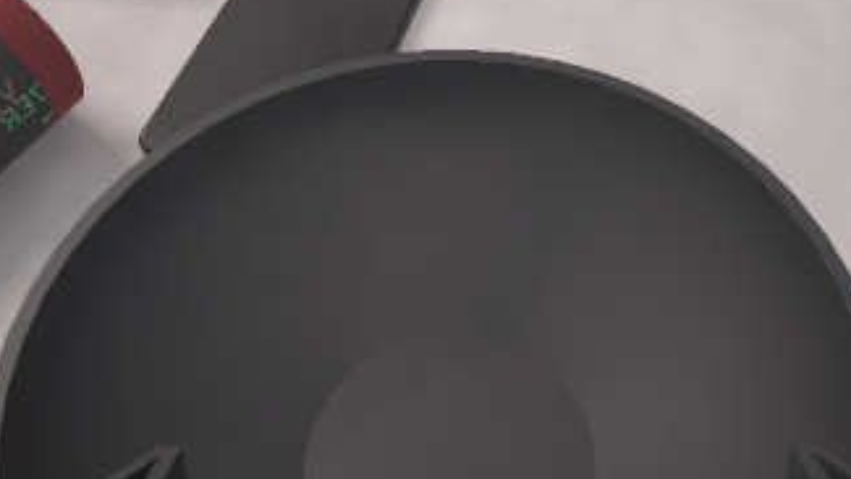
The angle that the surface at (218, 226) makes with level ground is 51 deg.
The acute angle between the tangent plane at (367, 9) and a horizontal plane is 0 deg.
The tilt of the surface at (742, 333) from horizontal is 46 deg.
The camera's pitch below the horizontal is 54 deg.
